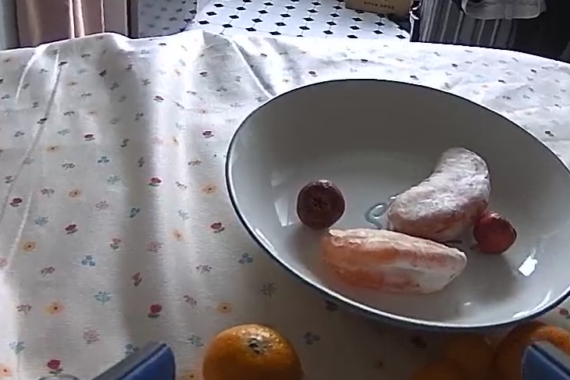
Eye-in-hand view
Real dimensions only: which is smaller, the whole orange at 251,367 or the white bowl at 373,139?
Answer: The whole orange
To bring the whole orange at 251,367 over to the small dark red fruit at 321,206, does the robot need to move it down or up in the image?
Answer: Up
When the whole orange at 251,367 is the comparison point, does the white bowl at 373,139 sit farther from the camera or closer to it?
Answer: Farther
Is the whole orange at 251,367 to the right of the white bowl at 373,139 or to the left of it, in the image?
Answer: Left
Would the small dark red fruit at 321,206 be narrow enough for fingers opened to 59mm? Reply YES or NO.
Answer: YES
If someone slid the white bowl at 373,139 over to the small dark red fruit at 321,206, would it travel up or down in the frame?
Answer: Down
